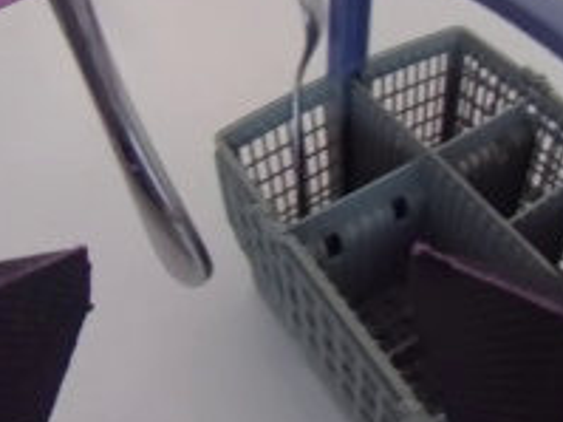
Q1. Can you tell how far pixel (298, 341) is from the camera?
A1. The photo places pixel (298, 341) at a depth of 13.5 inches.

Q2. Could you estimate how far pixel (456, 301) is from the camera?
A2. Pixel (456, 301) is at a depth of 3.7 inches.

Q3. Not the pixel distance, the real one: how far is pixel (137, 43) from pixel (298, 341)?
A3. Straight-line distance, pixel (137, 43) to pixel (298, 341): 12.7 inches.

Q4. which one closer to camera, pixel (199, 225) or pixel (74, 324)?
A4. Pixel (199, 225) and pixel (74, 324) differ in depth, and the closer of them is pixel (74, 324).

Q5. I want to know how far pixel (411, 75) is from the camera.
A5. Pixel (411, 75) appears at a camera distance of 13.2 inches.

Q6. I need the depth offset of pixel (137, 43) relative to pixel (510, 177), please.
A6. The depth gap between pixel (510, 177) and the farther pixel (137, 43) is 8.7 inches.

